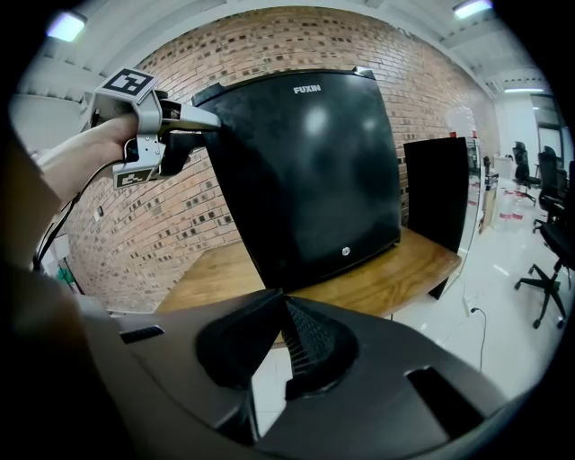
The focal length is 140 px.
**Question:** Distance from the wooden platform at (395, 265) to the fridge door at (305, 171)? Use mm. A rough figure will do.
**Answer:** 330

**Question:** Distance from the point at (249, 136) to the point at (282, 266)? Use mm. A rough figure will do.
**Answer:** 266

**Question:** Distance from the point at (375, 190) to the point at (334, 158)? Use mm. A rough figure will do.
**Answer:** 127

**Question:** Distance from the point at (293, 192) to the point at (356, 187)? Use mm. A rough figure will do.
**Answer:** 135

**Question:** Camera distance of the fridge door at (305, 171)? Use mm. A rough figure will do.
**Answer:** 236

